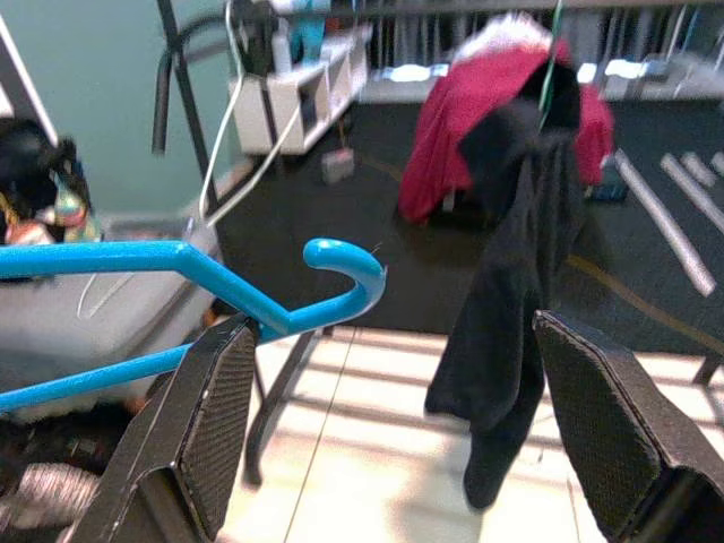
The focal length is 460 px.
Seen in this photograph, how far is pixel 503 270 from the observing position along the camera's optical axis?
1.629 ft

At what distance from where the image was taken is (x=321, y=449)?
1.028m

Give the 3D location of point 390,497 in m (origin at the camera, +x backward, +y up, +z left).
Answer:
(-0.924, -0.465, -0.057)

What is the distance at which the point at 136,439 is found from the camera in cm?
7.2

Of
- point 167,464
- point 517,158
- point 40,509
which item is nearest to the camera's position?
point 167,464

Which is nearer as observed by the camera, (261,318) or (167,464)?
(167,464)

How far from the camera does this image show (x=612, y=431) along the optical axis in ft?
0.254

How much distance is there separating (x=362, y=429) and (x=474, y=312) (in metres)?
0.621

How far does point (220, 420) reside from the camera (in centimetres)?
8.0

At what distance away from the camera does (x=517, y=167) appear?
0.497 meters

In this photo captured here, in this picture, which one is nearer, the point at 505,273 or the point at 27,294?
the point at 505,273

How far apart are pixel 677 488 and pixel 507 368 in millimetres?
503

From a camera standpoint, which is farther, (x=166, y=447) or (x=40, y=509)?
(x=40, y=509)

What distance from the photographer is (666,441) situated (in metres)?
0.069

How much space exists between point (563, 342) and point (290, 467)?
1011mm

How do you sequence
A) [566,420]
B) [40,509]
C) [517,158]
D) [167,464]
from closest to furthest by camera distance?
[167,464] < [566,420] < [517,158] < [40,509]

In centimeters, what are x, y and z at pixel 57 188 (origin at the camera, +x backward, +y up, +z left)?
(-107.0, 17.9, 70.9)

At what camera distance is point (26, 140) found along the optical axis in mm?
1050

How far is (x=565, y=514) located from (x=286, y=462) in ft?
1.855

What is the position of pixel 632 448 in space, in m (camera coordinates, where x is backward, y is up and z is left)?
(-0.073, -0.029, -0.043)

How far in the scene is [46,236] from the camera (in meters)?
1.036

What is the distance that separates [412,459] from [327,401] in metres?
0.255
